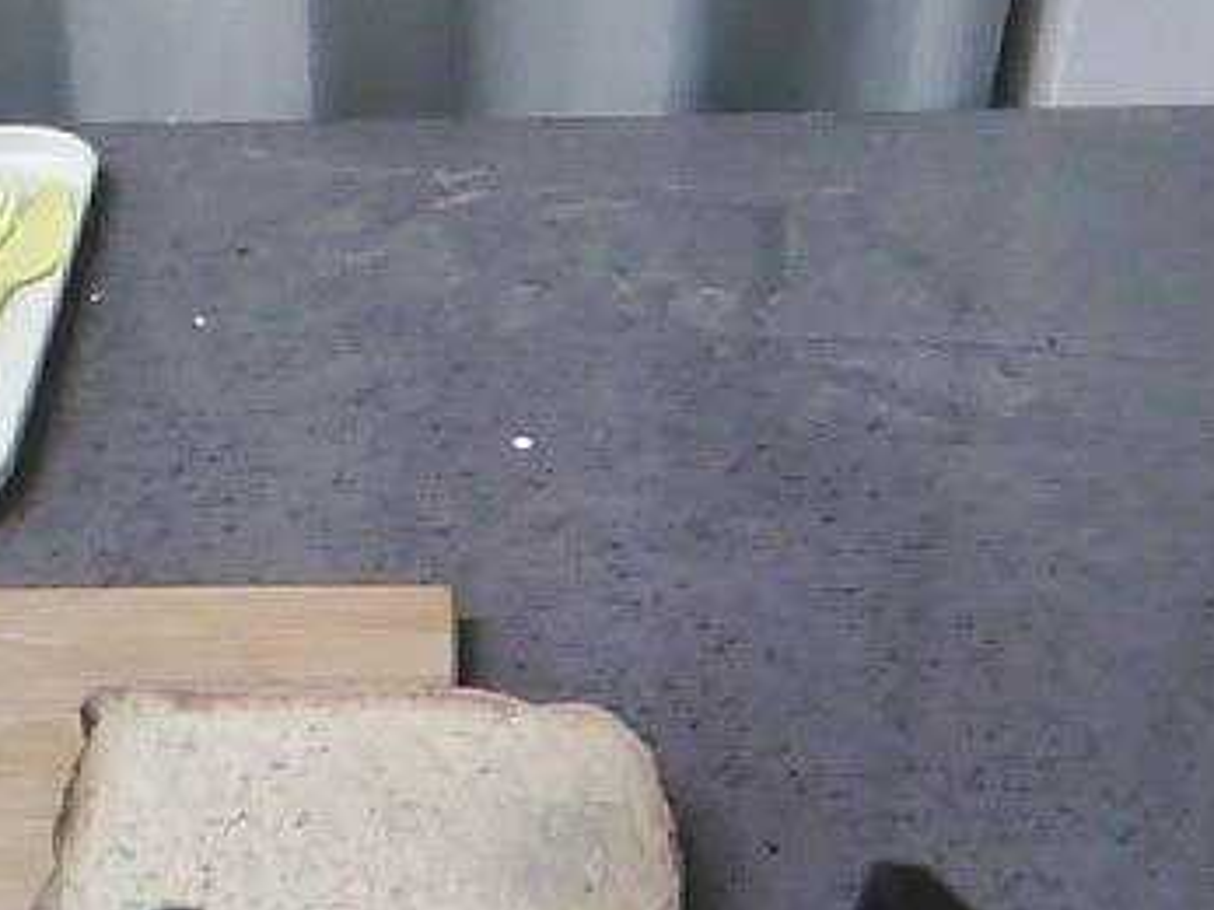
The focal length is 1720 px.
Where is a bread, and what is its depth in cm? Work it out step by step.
Pixel: (432, 873)
Opposite edges: (40, 903), (680, 903)
Apparent size = 680 − 40 = 640 px
True size ≈ 13.5 cm
Distance = focal length × true size / apparent size = 1720 × 13.5 / 640 = 36.3 cm
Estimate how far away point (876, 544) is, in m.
0.514
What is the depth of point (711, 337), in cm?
60.5
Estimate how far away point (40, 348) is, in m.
0.569
